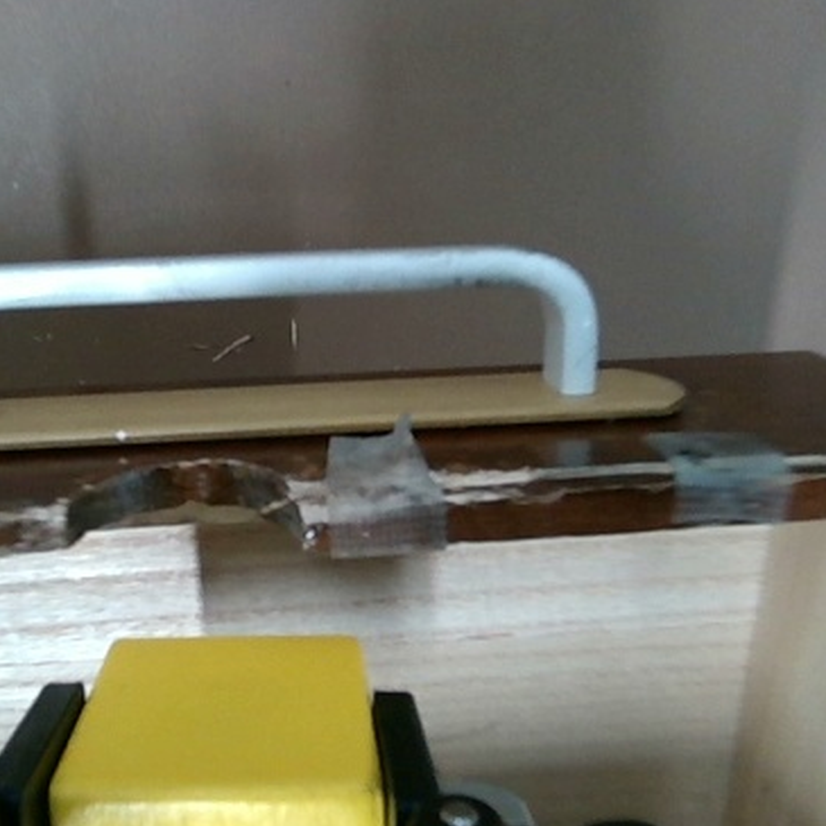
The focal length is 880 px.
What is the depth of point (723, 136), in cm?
32.2
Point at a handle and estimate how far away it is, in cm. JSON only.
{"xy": [184, 293], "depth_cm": 15.9}
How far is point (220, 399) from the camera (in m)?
0.15
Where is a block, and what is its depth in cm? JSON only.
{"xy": [216, 743], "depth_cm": 13.1}
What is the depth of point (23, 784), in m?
0.12
